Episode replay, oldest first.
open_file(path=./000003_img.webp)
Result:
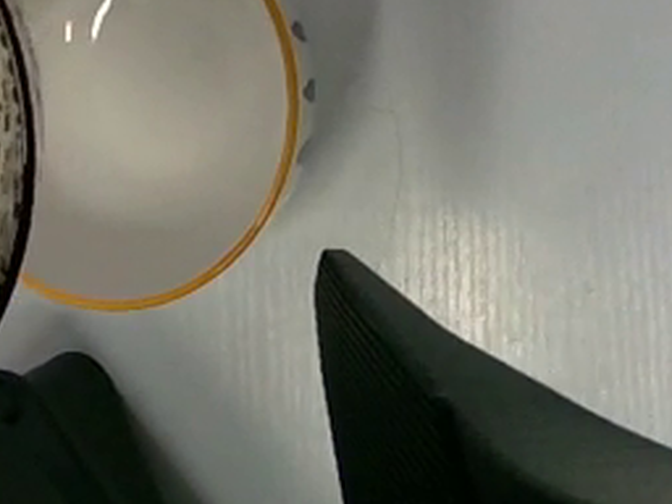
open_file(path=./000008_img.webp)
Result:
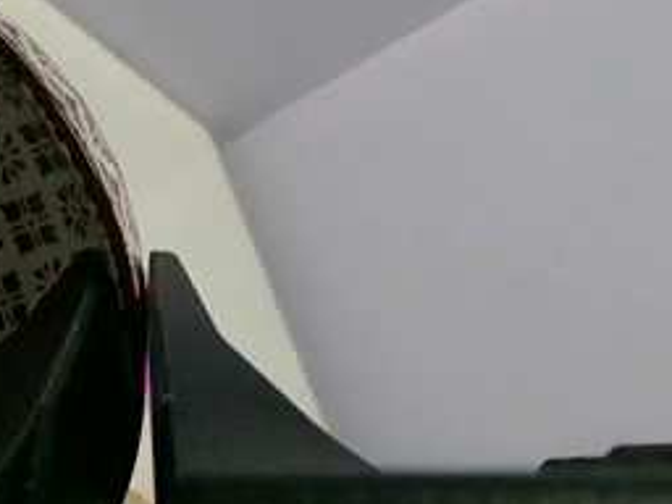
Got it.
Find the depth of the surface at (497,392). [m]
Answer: That's 0.872 metres.
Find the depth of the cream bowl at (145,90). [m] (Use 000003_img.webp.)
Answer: 0.314 metres from the camera.
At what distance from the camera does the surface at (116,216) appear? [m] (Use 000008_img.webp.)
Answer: That's 0.136 metres.
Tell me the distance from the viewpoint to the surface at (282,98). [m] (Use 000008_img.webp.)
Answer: It's 0.995 metres away.
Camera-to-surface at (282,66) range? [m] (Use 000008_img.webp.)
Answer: Maybe 0.952 metres.
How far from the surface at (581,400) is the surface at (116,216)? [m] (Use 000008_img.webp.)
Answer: Straight line: 0.754 metres.
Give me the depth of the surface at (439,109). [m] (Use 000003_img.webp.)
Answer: About 0.290 metres.
